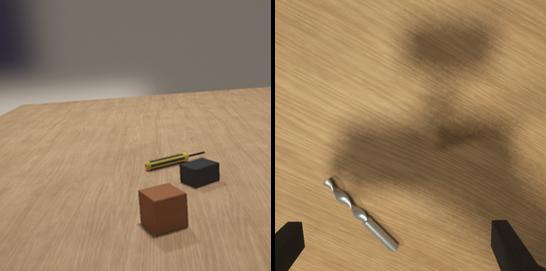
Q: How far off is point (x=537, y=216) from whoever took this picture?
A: Looking through the camera, point (x=537, y=216) is about 25 cm away.
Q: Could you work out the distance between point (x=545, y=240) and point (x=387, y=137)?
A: The 3D distance between point (x=545, y=240) and point (x=387, y=137) comes to 19 cm.
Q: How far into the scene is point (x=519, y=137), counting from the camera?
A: The camera sees point (x=519, y=137) at a depth of 23 cm.
